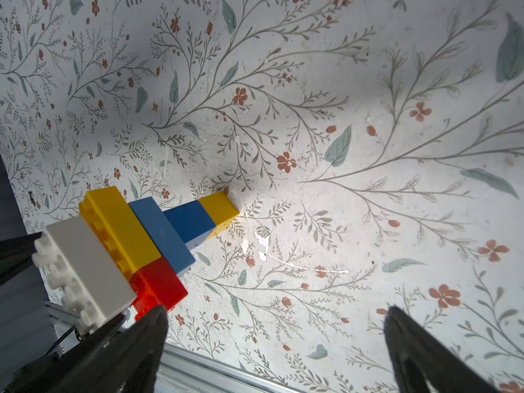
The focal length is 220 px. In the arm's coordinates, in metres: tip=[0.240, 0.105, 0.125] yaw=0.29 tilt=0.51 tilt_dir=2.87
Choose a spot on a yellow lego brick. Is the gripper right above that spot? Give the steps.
Yellow lego brick: pixel (107, 213)
Going straight down, the gripper lands at: (336, 227)
Error right in the picture ≈ -0.132 m
Error up in the picture ≈ 0.026 m
Picture right, in the arm's axes = (cos(yaw), sin(yaw)) = (cos(0.29), sin(0.29)) = (0.958, 0.286)
Picture up, in the arm's axes = (-sin(yaw), cos(yaw)) = (-0.286, 0.958)
Move = error right × picture right + error up × picture up = -0.132 × (0.958, 0.286) + 0.026 × (-0.286, 0.958) = (-0.134, -0.013) m
Target = tip + move = (0.240, 0.105) + (-0.134, -0.013) = (0.106, 0.092) m
Distance to move = √((-0.134)² + (-0.013)²) = 0.135 m
Lined up (within 0.02 m)? 0.135 ≥ 0.02, so no
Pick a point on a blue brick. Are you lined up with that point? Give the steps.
Blue brick: pixel (168, 242)
Going straight down, the gripper lands at: (336, 227)
Error right in the picture ≈ -0.109 m
Error up in the picture ≈ 0.000 m
Picture right, in the arm's axes = (cos(yaw), sin(yaw)) = (cos(0.29), sin(0.29)) = (0.958, 0.286)
Picture up, in the arm's axes = (-sin(yaw), cos(yaw)) = (-0.286, 0.958)
Move = error right × picture right + error up × picture up = -0.109 × (0.958, 0.286) + 0.000 × (-0.286, 0.958) = (-0.104, -0.031) m
Target = tip + move = (0.240, 0.105) + (-0.104, -0.031) = (0.136, 0.074) m
Distance to move = √((-0.104)² + (-0.031)²) = 0.109 m
Lined up (within 0.02 m)? 0.109 ≥ 0.02, so no
